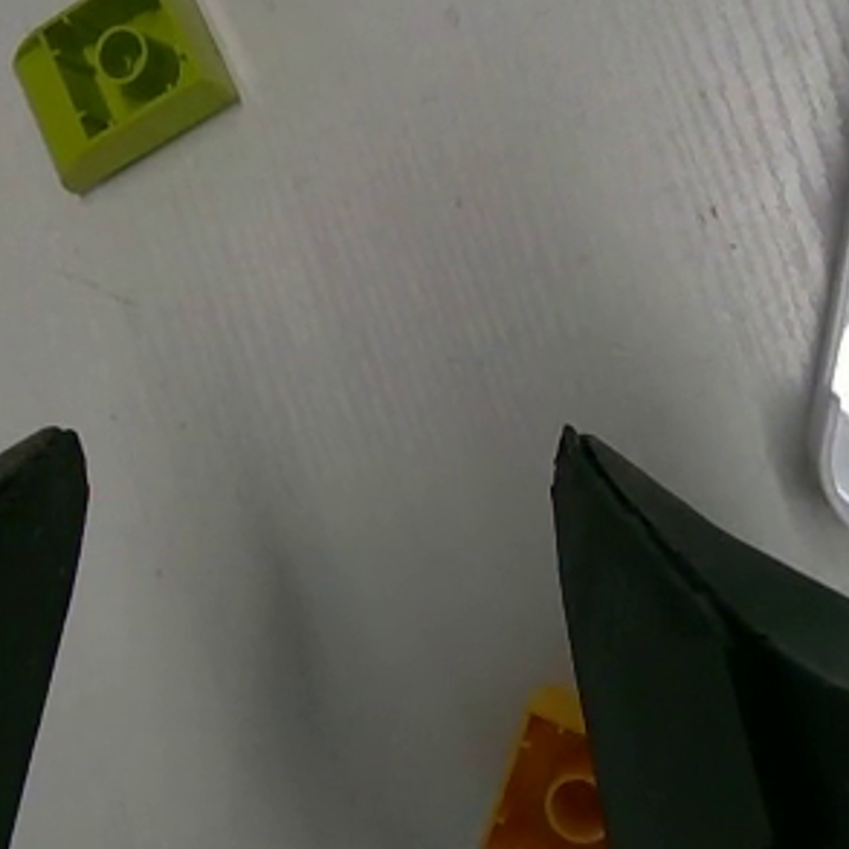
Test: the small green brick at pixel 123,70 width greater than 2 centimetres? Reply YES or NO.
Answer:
YES
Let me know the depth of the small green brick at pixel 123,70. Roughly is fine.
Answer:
Close to 0.26 metres.
